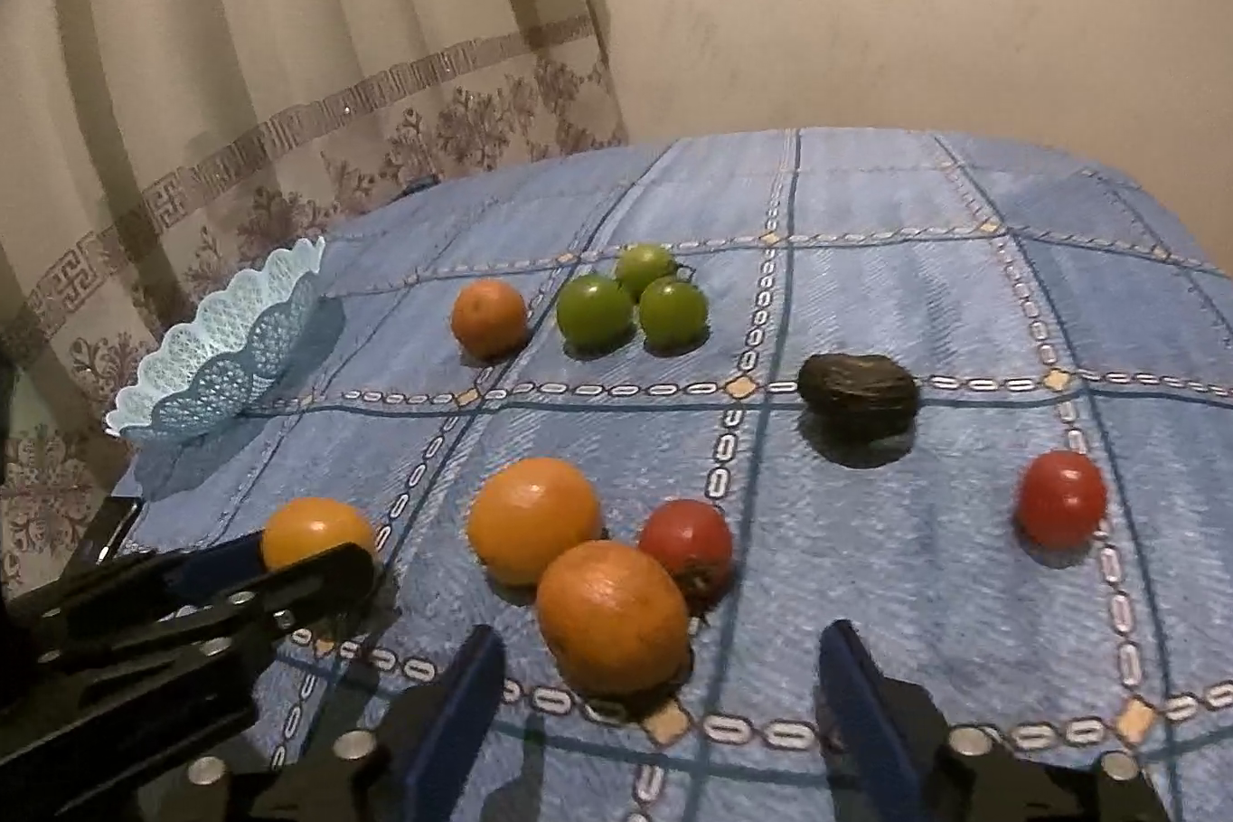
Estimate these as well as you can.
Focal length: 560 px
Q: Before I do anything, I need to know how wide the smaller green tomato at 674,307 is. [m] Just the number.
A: 0.029
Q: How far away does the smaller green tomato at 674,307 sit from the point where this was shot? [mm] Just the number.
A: 222
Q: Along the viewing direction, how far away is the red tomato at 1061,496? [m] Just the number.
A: 0.123
